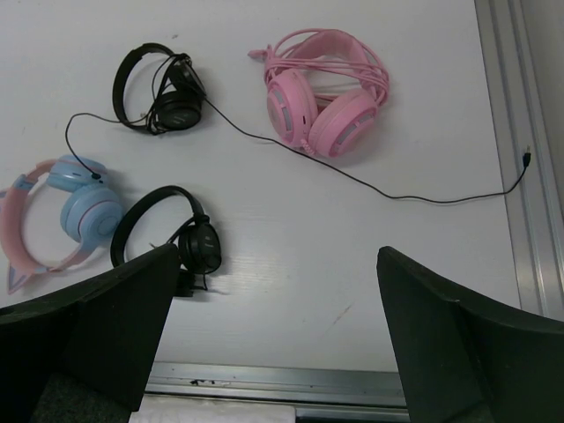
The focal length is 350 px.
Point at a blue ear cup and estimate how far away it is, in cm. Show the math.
Position in the image: (67, 176)
Edge pixels: (77, 160), (77, 189)
Size in the image = 189 − 160 = 29 px
Physical size ≈ 4.3 cm
Distance from the camera = focal length × physical size ÷ size in the image = 350 × 4.3 ÷ 29 = 51.9 cm
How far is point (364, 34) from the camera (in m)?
0.575
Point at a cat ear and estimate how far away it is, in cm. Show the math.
Position in the image: (18, 278)
Edge pixels: (11, 293), (20, 271)
Size in the image = √((20 − 11)² + (293 − 271)²) = 24 px
Physical size ≈ 3.4 cm
Distance from the camera = focal length × physical size ÷ size in the image = 350 × 3.4 ÷ 24 = 49.6 cm
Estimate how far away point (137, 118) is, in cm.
58.9
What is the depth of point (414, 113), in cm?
52.7
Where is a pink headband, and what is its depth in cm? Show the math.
Position in the image: (363, 65)
Edge pixels: (264, 49), (386, 73)
Size in the image = √((386 − 264)² + (73 − 49)²) = 124 px
Physical size ≈ 18.8 cm
Distance from the camera = focal length × physical size ÷ size in the image = 350 × 18.8 ÷ 124 = 53.1 cm
